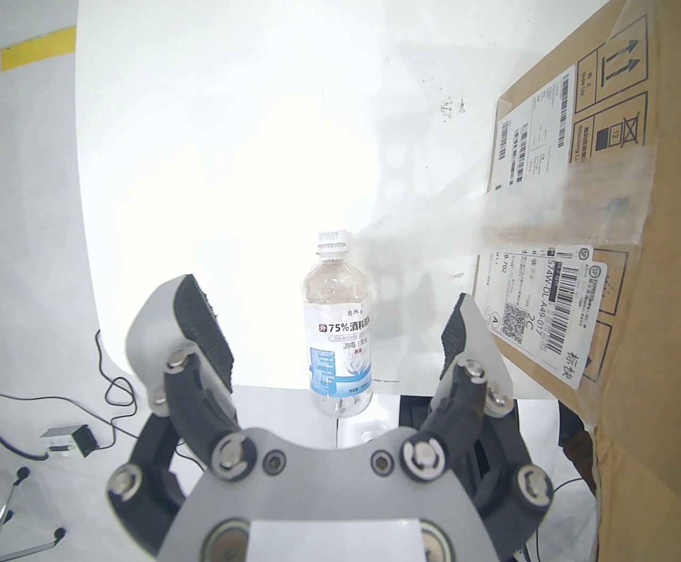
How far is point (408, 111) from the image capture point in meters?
0.244

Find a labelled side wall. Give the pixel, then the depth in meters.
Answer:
[575, 223], 0.145 meters

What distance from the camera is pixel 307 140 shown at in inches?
10.01

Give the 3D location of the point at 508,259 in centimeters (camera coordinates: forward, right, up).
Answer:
(21.5, 15.5, 2.2)

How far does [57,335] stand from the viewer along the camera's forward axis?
3.253ft

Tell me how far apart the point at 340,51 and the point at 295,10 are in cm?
6.0

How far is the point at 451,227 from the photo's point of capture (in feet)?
0.868

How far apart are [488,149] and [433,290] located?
0.152 m

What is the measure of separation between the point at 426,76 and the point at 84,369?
148.8 cm

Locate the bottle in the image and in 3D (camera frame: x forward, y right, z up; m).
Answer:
[341,341], at (0.216, 0.010, -0.048)

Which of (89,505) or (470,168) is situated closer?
(470,168)

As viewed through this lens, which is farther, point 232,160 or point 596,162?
point 232,160

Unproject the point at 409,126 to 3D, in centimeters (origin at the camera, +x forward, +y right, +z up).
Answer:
(24.7, 7.9, 15.6)

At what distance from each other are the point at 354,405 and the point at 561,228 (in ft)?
0.690

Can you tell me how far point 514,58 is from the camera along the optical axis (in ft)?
0.744

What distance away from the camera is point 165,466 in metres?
0.072

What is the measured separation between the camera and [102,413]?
1.048m

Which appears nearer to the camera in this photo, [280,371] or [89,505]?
[280,371]

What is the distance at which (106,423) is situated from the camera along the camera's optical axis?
105.7 cm
